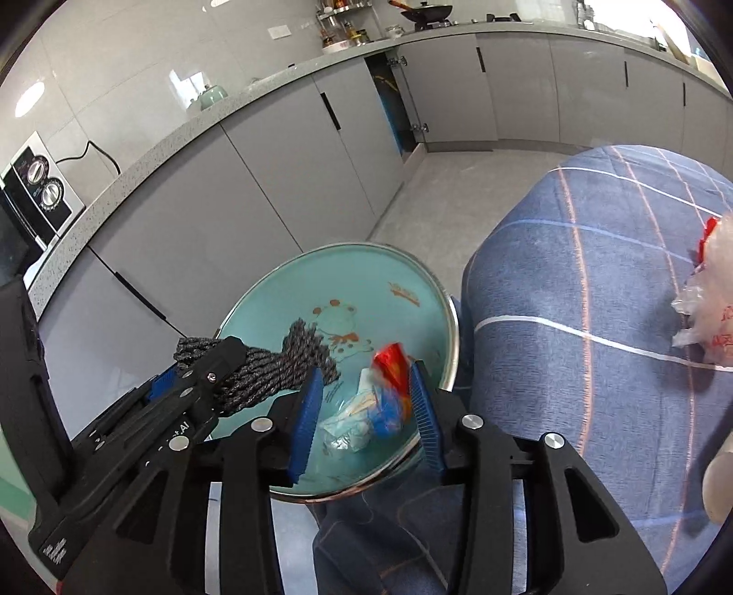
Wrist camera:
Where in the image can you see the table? (595, 366)
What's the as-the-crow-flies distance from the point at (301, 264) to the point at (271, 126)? 566 mm.
